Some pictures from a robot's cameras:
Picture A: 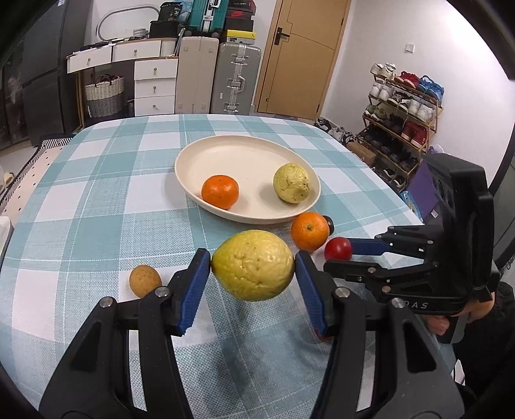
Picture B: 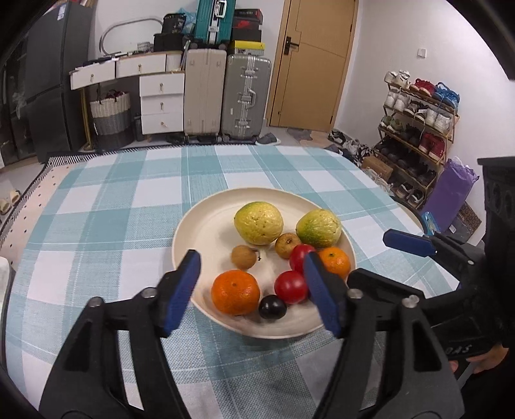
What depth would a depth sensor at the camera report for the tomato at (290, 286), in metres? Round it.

about 0.2 metres

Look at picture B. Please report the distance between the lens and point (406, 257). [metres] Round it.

about 0.3 metres

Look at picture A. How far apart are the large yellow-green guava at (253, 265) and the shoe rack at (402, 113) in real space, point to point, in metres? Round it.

about 2.2 metres

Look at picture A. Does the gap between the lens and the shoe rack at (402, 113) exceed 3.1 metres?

no

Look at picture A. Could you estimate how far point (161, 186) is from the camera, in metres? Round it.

about 0.3 metres

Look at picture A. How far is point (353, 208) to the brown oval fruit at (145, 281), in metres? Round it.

about 0.3 metres

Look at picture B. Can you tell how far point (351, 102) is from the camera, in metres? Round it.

about 2.2 metres

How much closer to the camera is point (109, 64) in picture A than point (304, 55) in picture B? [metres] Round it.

0.6 metres

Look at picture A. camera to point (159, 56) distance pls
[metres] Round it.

about 1.3 metres

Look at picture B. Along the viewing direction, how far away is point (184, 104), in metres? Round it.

about 1.5 metres

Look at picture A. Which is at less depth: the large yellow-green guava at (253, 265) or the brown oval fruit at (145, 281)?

the large yellow-green guava

